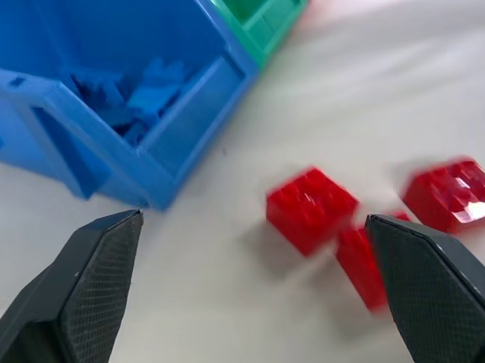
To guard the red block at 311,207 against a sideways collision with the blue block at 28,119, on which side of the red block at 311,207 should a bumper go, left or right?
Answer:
Left.
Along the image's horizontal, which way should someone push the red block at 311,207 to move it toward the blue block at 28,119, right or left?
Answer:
Left.
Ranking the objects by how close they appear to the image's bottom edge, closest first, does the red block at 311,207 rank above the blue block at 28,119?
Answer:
Yes.
